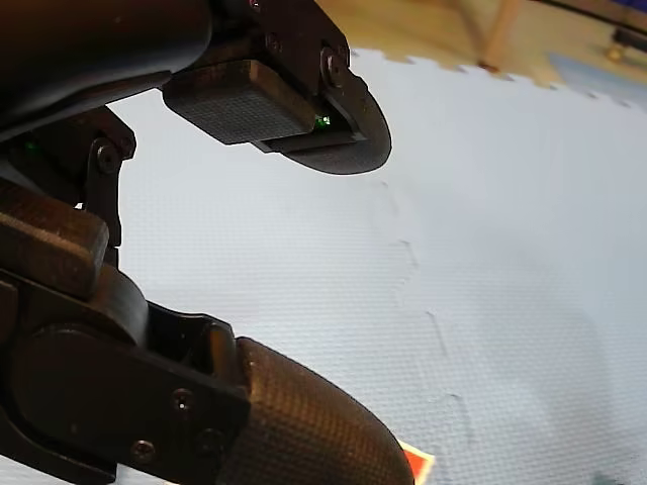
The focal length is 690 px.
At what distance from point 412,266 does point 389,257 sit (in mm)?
15

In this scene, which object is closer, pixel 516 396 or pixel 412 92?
pixel 516 396

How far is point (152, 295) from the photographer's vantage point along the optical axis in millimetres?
364

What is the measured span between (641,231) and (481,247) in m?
0.173

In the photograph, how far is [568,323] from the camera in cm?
39.6

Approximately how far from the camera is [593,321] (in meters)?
0.400

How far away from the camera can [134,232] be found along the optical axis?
1.293ft

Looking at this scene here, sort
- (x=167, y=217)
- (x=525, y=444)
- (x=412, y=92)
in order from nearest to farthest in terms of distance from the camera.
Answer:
(x=525, y=444) → (x=167, y=217) → (x=412, y=92)

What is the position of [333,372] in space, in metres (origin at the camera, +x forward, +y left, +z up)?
(0.347, -0.030, -0.048)

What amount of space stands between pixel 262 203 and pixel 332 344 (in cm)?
11.2

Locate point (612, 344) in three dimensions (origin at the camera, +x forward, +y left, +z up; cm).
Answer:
(38.9, -21.9, -4.3)

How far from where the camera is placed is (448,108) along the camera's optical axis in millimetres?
551

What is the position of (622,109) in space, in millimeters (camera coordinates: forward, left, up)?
(640, -387, 186)

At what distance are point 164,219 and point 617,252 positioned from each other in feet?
1.083

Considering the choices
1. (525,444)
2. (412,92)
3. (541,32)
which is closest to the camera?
(525,444)

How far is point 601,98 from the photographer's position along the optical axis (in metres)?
0.646

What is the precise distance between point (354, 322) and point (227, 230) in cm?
9.5

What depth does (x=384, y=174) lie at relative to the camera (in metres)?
0.468

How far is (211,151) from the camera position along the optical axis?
45.8 cm

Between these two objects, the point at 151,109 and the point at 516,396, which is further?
the point at 151,109

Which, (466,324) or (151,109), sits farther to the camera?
(151,109)

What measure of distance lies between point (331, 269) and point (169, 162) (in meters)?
0.133

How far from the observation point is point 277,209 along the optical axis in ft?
1.399
